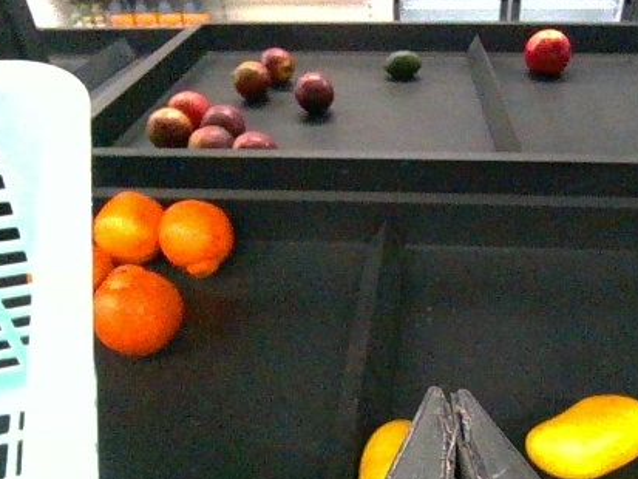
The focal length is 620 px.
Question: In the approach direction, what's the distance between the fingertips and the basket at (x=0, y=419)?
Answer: 200 millimeters.

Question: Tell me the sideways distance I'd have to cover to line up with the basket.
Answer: 251 millimeters to the left.

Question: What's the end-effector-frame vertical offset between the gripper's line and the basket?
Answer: 194 millimeters down.

